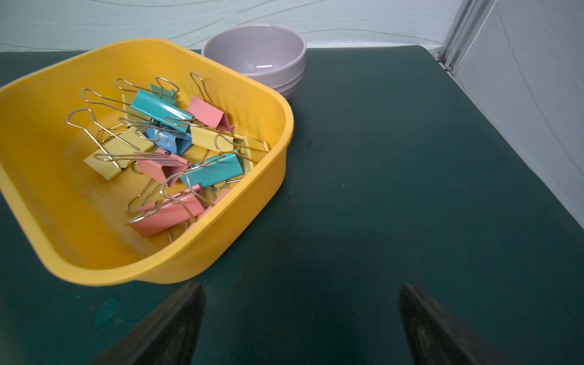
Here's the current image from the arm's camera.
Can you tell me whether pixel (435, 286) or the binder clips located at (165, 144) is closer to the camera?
pixel (435, 286)
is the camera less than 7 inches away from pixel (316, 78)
no
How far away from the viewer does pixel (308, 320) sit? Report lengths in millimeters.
144 millimeters
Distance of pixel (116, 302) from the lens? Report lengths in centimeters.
14.7 centimeters
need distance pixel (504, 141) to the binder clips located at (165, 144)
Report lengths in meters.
0.406 meters
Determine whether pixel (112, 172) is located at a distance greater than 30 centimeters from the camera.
no
